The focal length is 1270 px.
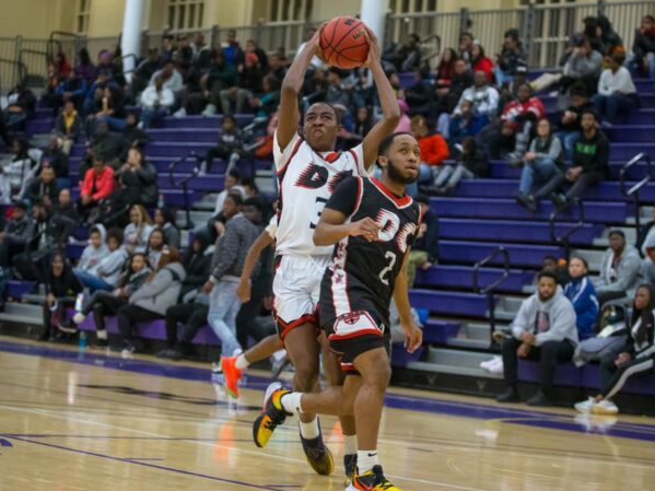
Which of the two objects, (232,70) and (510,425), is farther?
(232,70)

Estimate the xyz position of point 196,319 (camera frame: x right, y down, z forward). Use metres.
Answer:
(-1.57, 0.89, 15.20)

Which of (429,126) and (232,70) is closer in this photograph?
(429,126)

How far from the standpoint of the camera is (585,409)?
1202 centimetres

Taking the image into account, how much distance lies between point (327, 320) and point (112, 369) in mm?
7514

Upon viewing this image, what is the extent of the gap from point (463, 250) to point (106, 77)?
1134cm

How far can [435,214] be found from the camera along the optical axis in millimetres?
15945

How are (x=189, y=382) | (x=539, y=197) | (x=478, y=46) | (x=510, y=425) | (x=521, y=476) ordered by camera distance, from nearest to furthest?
(x=521, y=476) → (x=510, y=425) → (x=189, y=382) → (x=539, y=197) → (x=478, y=46)

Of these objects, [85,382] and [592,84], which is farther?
[592,84]

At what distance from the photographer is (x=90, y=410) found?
26.1ft

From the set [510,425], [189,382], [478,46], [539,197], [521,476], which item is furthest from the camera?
[478,46]

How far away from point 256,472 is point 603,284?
857 cm

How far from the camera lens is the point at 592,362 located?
41.1ft

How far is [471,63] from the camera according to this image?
1958cm

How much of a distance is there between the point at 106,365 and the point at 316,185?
7.25 meters

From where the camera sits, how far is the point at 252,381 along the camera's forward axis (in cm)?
1293

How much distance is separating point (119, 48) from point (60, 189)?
6.27m

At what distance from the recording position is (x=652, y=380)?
40.0ft

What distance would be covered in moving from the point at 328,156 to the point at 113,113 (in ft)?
57.0

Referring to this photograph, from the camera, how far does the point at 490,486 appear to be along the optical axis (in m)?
5.98

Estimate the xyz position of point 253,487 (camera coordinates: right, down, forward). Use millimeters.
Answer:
(-306, 996, 5225)

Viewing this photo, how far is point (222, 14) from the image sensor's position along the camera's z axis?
95.6 feet

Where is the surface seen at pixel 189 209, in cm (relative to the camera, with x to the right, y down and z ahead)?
(-213, -56, 1960)
